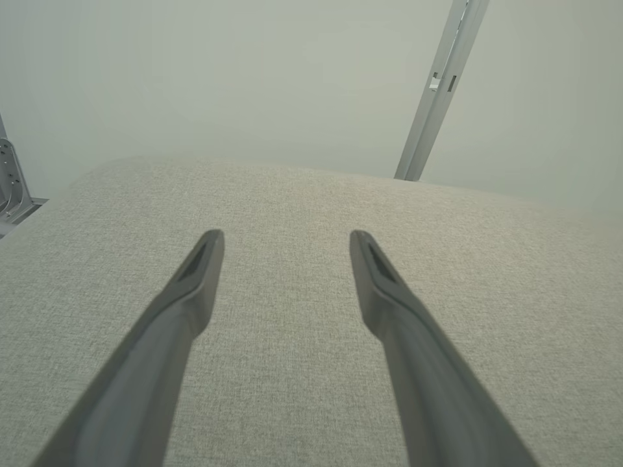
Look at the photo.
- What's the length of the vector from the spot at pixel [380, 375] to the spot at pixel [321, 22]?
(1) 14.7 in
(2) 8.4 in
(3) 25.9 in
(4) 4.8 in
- (3) 25.9 in
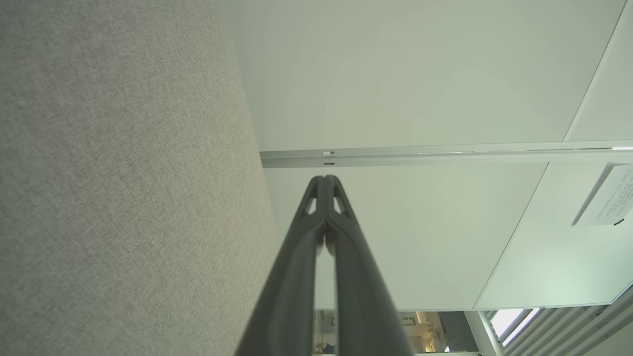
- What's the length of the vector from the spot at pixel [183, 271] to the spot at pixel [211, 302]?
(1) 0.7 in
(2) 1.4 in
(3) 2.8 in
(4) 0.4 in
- (3) 2.8 in
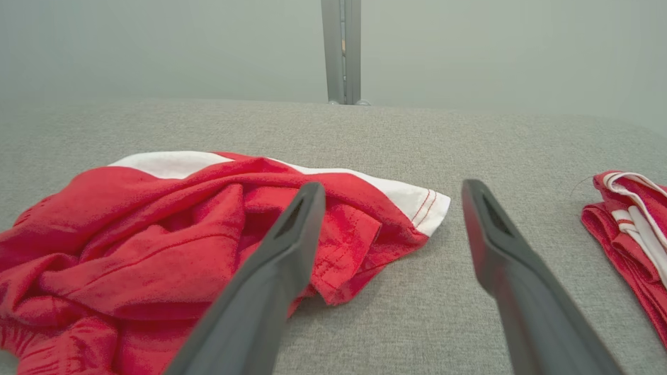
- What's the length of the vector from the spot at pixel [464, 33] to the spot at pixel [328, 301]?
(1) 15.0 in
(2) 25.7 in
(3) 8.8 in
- (2) 25.7 in
